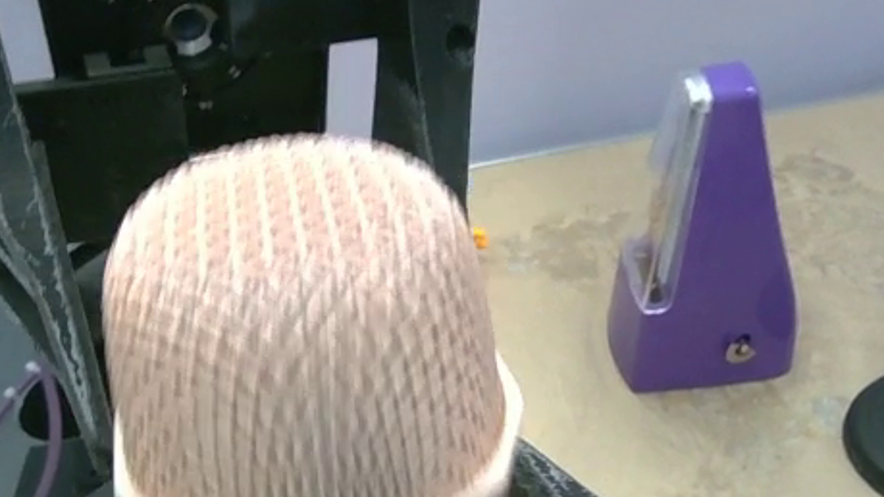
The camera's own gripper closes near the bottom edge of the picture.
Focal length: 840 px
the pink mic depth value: 0.095 m
